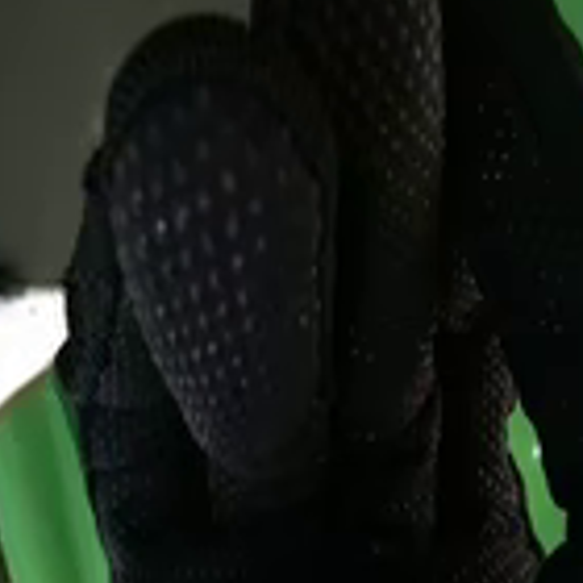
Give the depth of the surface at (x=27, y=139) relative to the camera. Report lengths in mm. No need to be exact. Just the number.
165
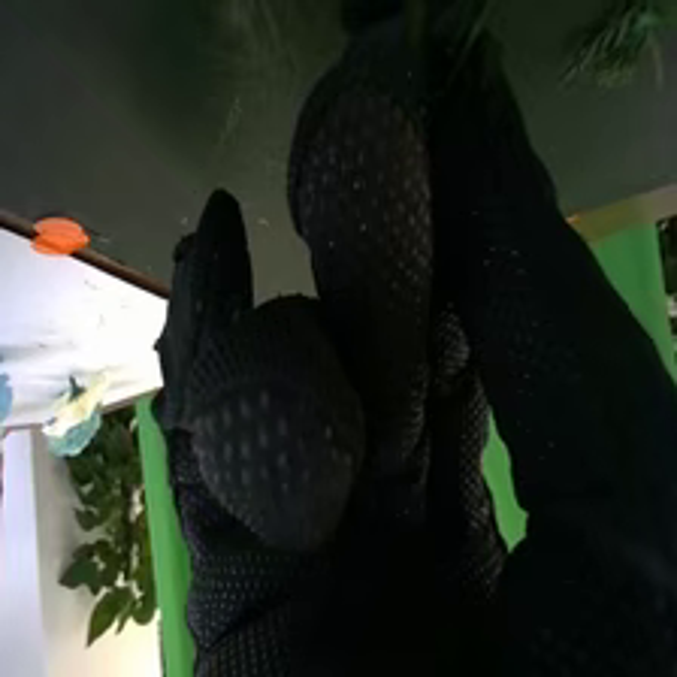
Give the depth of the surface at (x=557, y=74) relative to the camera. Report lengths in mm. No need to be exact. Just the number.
125
